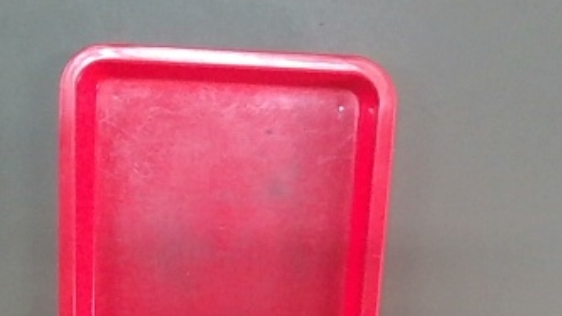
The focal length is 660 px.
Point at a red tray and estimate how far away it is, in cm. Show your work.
Position in the image: (226, 173)
Opposite edges: (60, 241), (380, 256)
Size in pixels = √((380 - 60)² + (256 - 241)²) = 320 px
Physical size ≈ 26.2 cm
Depth = focal length × physical size / size in pixels = 660 × 26.2 / 320 = 54.0 cm
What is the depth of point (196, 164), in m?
0.55
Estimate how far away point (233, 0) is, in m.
0.53
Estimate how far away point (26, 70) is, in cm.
53.9
